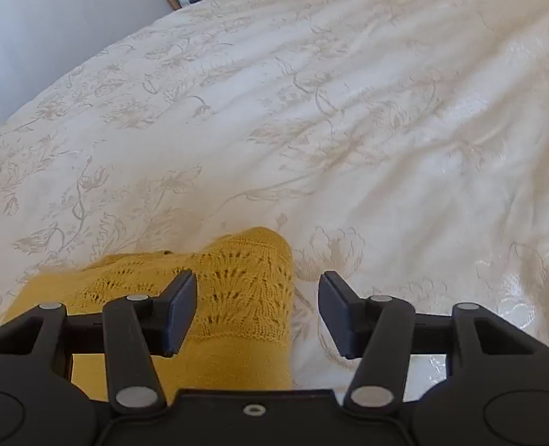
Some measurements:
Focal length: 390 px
camera range to the white bedspread at (412, 104) (cm): 35.5
pixel (443, 286) observed depth (cm): 20.6
excess range of pixel (121, 84) relative to pixel (230, 64) (cm): 10.2
sensor-to-pixel (483, 320) distance (cm): 8.3
